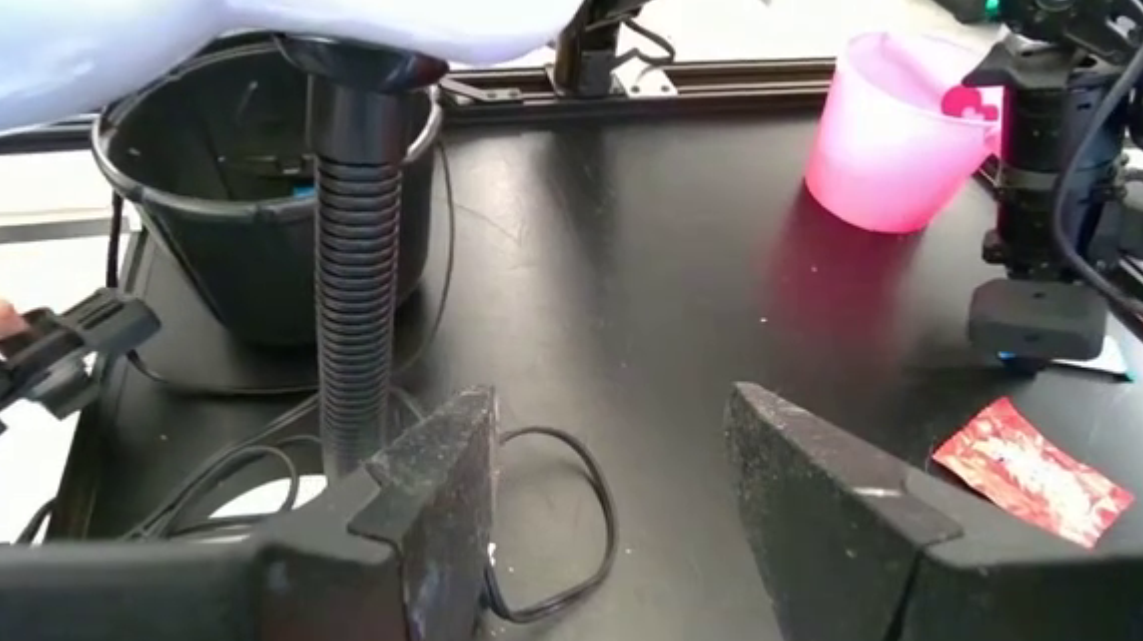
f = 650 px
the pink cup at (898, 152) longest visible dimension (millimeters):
169
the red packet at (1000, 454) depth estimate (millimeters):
395
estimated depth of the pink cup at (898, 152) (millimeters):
474
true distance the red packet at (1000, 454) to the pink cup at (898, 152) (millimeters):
220
